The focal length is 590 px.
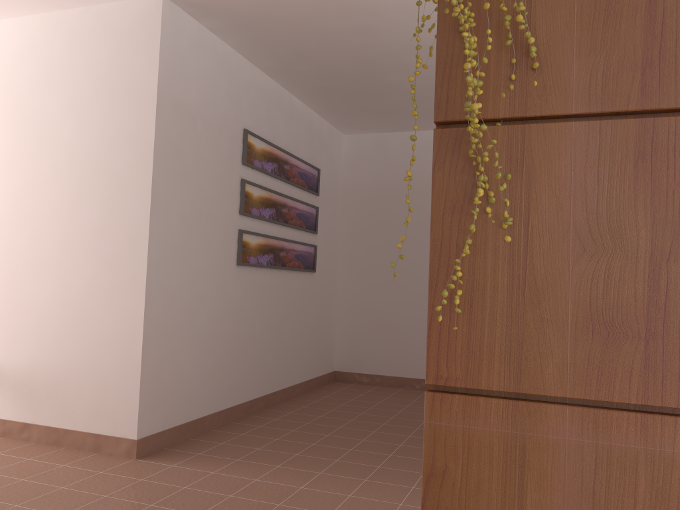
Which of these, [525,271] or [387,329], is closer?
[525,271]

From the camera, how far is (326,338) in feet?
18.6

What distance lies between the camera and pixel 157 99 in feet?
10.5

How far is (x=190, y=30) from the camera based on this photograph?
136 inches

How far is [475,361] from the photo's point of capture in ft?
2.82

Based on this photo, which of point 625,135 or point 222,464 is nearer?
point 625,135

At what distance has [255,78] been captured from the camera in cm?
423

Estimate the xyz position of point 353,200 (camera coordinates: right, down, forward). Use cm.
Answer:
(14, -55, 596)

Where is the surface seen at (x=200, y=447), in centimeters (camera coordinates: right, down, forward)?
(-79, 109, 334)

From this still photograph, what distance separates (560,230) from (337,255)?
508 cm

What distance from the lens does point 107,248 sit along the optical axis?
3.23m

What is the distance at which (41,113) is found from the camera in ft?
11.4

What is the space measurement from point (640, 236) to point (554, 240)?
110 millimetres

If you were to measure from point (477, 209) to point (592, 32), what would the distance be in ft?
0.99

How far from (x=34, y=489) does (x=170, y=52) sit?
231cm

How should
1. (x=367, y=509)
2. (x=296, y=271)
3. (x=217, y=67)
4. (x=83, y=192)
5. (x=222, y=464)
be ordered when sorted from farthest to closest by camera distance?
(x=296, y=271)
(x=217, y=67)
(x=83, y=192)
(x=222, y=464)
(x=367, y=509)

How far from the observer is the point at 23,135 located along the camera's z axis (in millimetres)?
3499

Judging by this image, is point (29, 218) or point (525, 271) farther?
point (29, 218)

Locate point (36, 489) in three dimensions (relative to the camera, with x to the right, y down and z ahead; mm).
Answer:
(-1338, 1031, 2594)

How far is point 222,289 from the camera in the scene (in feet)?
12.7

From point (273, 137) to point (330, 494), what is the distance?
2.75m

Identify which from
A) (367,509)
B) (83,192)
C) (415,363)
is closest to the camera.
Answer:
(367,509)

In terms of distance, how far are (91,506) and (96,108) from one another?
2.10 metres
